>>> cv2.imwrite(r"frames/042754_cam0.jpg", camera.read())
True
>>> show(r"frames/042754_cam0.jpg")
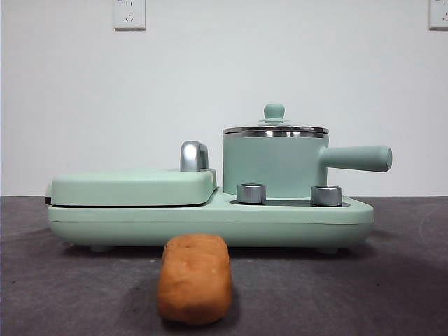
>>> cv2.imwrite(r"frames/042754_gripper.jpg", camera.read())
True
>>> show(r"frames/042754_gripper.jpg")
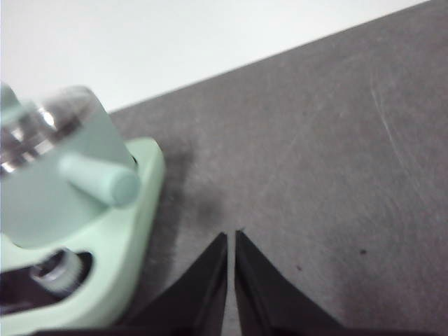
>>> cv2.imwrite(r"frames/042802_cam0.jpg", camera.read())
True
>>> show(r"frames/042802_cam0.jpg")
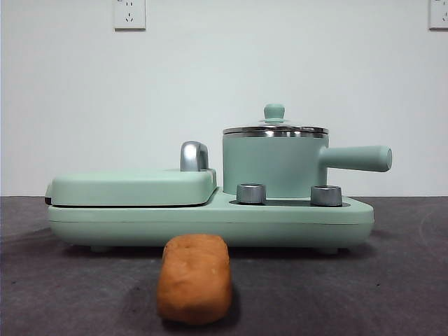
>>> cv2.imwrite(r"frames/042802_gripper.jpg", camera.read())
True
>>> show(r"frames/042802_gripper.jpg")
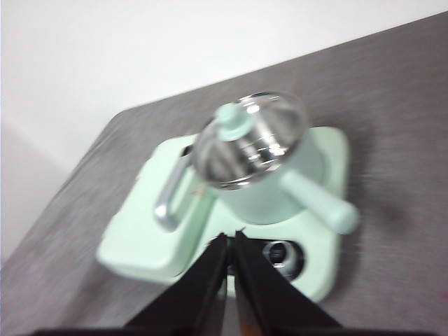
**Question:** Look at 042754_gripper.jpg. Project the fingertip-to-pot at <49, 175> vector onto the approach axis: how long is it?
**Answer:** 14.8 centimetres

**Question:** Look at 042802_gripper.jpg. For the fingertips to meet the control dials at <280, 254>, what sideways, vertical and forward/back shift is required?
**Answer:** 5.4 centimetres to the right, 13.9 centimetres down, 17.9 centimetres forward

